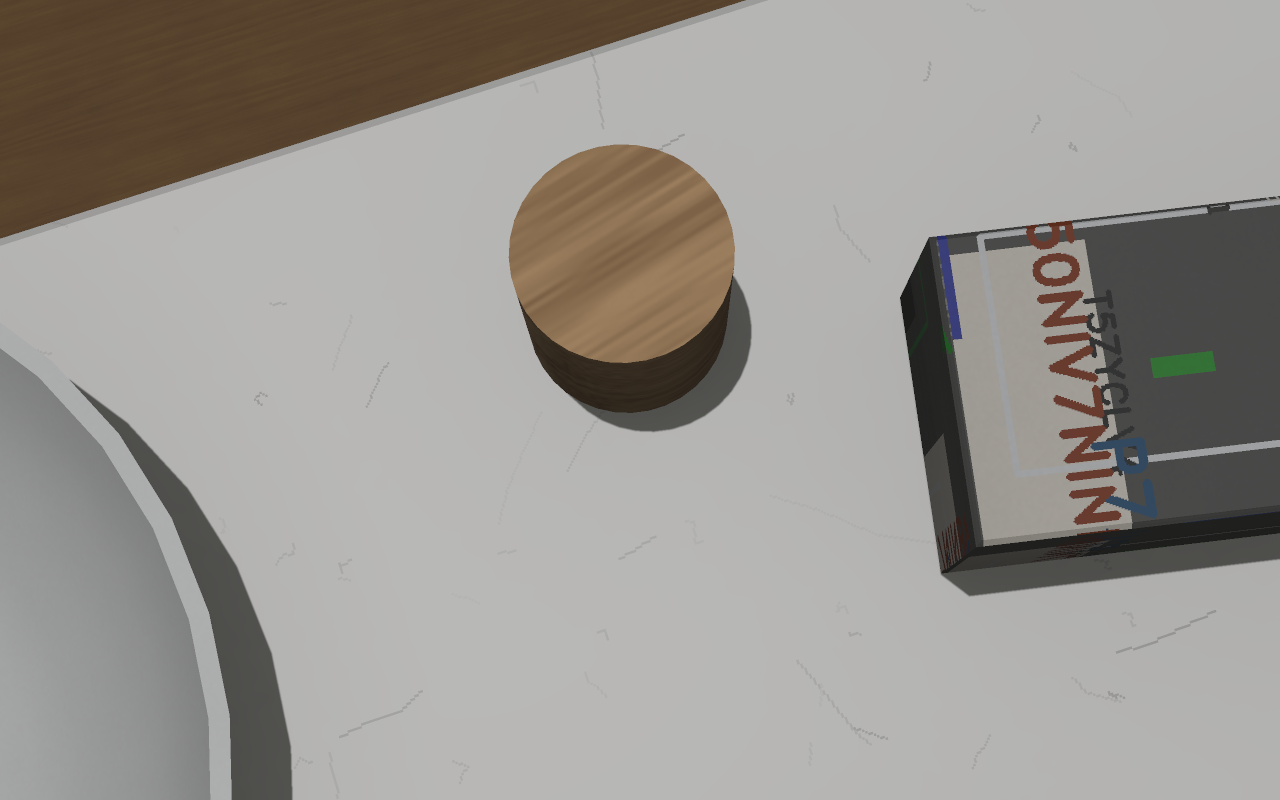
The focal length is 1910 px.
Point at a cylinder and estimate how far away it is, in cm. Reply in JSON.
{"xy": [623, 276], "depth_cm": 27.6}
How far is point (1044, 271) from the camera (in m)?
0.276
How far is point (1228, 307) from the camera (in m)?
0.275
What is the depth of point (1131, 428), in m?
0.271
